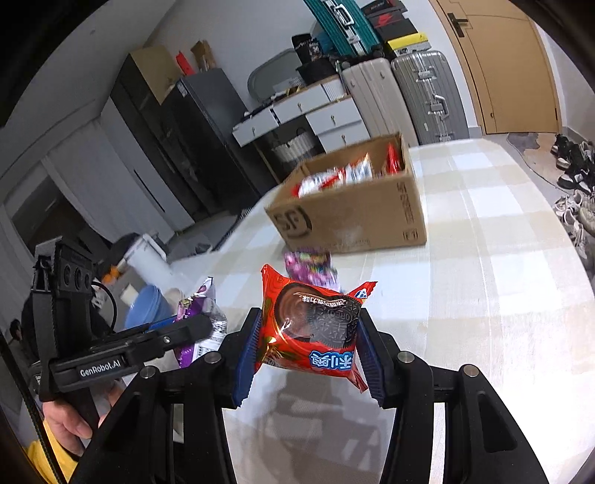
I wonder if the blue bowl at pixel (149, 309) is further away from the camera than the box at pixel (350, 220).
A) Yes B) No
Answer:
A
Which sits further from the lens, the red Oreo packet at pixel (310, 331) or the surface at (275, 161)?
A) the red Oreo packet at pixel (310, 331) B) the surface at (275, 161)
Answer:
B
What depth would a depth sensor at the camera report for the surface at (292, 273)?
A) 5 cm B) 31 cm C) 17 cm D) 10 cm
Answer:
B
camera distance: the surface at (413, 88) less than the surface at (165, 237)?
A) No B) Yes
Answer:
B
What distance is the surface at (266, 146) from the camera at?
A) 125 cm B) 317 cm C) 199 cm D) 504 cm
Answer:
C
